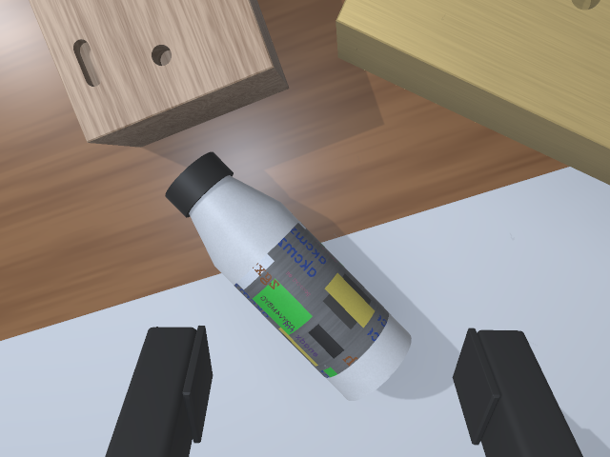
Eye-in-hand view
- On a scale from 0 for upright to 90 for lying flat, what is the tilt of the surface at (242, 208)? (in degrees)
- Roughly 52 degrees
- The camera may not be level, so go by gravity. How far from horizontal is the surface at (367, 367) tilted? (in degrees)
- Roughly 4 degrees
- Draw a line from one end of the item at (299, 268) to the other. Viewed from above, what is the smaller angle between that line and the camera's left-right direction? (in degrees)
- Roughly 46 degrees
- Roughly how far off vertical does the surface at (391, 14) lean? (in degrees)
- Roughly 90 degrees
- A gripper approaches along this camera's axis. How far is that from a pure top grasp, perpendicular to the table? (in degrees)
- Roughly 9 degrees
